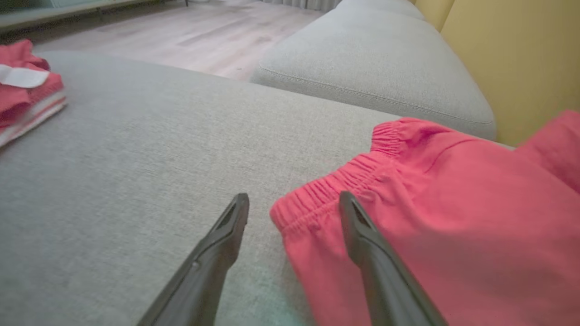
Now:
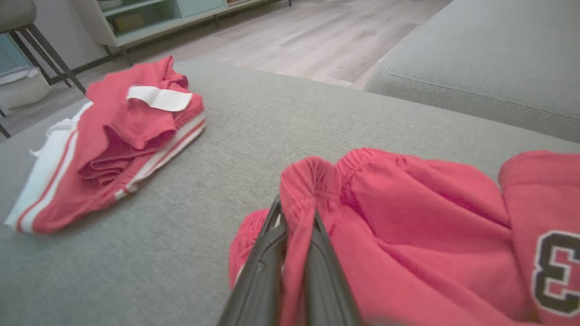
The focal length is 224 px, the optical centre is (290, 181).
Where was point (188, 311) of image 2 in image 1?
[43, 236]
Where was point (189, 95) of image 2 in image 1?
[46, 73]
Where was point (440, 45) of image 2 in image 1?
[301, 47]
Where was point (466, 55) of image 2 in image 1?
[318, 55]
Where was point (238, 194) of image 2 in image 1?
[96, 151]
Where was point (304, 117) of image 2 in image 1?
[169, 94]
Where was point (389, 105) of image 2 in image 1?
[246, 87]
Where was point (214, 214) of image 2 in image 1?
[71, 168]
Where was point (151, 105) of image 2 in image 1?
[3, 82]
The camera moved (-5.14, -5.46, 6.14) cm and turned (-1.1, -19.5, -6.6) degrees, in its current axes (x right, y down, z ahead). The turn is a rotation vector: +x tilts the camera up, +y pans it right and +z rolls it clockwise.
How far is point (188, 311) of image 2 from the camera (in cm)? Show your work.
Match in image 1: (43, 236)
Lens distortion: too large to triangulate
Depth by eye: about 12.1 cm
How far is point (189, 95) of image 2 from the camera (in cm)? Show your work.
Match in image 1: (46, 73)
Lens distortion: too large to triangulate
Depth by eye: about 22.1 cm
